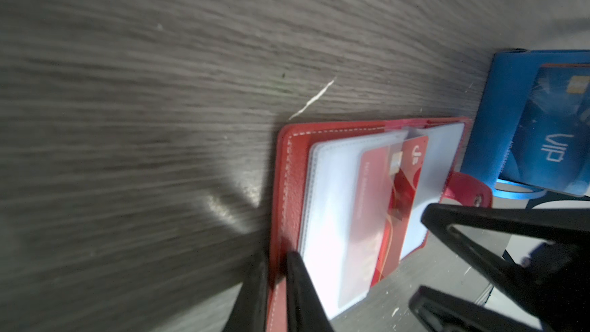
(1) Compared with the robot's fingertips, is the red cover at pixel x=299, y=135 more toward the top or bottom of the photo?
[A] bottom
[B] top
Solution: [B]
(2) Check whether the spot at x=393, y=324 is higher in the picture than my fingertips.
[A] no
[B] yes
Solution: [A]
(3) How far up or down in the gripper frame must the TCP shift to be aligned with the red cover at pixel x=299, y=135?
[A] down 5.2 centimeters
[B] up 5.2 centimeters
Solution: [B]
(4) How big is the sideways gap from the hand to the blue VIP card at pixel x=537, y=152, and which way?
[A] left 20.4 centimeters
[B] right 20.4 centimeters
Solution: [B]
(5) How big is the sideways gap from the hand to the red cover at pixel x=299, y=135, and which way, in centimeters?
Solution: right 1.1 centimeters
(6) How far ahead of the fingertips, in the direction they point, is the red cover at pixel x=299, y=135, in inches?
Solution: 0.5 inches
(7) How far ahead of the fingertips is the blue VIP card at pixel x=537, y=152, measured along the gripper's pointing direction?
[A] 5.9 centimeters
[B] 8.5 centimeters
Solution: [B]
